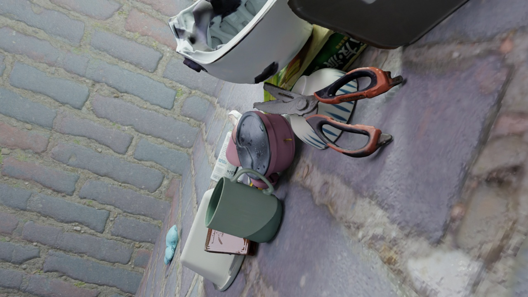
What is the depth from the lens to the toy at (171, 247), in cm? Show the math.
Edge pixels: (173, 225), (170, 262)
Real span across the line of sight ≈ 15.8 cm
Span in the image = √((173 − 170)² + (262 − 225)²) = 37 px
Focal length ≈ 380 px
Distance = focal length × real span ÷ span in the image = 380 × 15.8 ÷ 37 = 162.3 cm
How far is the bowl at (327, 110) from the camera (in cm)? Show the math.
Edge pixels: (322, 68), (322, 149)
Real span across the line of sight ≈ 11.6 cm
Span in the image = 149 − 68 = 81 px
Distance = focal length × real span ÷ span in the image = 380 × 11.6 ÷ 81 = 54.4 cm
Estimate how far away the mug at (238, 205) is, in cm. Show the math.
Edge pixels: (210, 196), (282, 218)
Real span across the line of sight ≈ 11.9 cm
Span in the image = √((282 − 210)² + (218 − 196)²) = 75 px
Distance = focal length × real span ÷ span in the image = 380 × 11.9 ÷ 75 = 60.3 cm
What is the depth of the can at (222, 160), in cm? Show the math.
Edge pixels: (231, 131), (212, 180)
Real span across the line of sight ≈ 14.2 cm
Span in the image = √((231 − 212)² + (180 − 131)²) = 53 px
Distance = focal length × real span ÷ span in the image = 380 × 14.2 ÷ 53 = 101.8 cm
